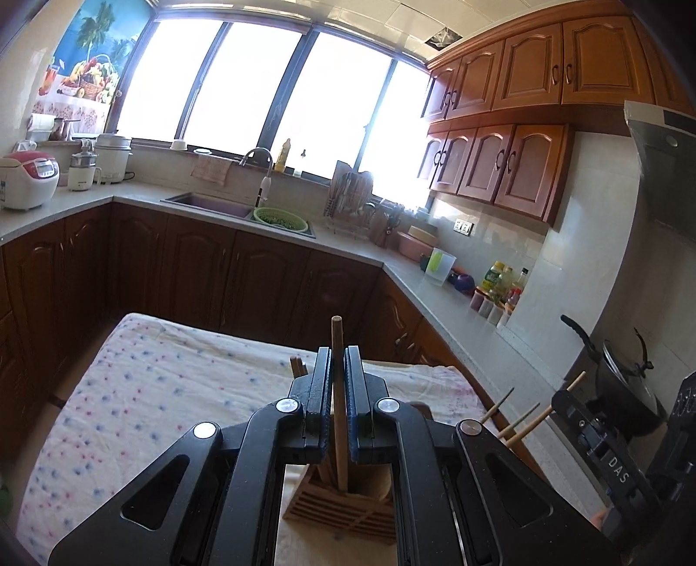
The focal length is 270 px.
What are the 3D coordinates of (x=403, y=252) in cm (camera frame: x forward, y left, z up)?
(166.5, -43.2, 21.2)

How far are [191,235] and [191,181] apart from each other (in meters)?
0.61

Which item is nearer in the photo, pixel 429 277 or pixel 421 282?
pixel 421 282

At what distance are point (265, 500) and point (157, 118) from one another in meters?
2.21

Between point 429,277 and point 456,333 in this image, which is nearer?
point 456,333

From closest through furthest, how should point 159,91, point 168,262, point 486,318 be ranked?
1. point 486,318
2. point 168,262
3. point 159,91

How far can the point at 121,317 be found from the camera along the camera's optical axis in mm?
1153

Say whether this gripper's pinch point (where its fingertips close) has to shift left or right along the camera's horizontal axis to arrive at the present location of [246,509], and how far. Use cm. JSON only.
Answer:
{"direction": "left", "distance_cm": 1.8}

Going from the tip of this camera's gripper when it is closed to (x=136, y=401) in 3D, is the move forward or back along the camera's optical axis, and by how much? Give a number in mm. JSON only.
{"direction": "forward", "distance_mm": 138}

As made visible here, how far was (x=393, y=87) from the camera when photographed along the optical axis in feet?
5.12

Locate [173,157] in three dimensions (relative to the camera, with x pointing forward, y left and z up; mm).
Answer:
(1362, 1039, 826)

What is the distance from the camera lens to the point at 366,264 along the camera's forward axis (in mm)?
1275

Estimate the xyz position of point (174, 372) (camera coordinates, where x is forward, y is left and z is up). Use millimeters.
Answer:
(351, 250, -135)

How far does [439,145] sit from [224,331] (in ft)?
5.49

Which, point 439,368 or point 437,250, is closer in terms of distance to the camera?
point 439,368

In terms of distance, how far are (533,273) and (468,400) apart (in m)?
0.57

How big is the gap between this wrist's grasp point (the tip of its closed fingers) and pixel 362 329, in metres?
1.23

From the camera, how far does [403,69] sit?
1499 millimetres

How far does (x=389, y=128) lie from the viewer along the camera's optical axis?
1.69 m

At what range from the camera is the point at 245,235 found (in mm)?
1129

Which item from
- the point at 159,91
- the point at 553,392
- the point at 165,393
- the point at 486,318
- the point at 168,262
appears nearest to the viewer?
the point at 165,393

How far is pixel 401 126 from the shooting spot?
1.69m

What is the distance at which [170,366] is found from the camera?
357mm

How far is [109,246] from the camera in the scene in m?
1.00

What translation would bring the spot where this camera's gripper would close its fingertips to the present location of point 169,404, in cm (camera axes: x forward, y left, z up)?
(16.4, 22.9, -12.9)

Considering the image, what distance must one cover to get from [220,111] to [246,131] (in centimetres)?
26.2

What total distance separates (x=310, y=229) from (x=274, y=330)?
56.3 cm
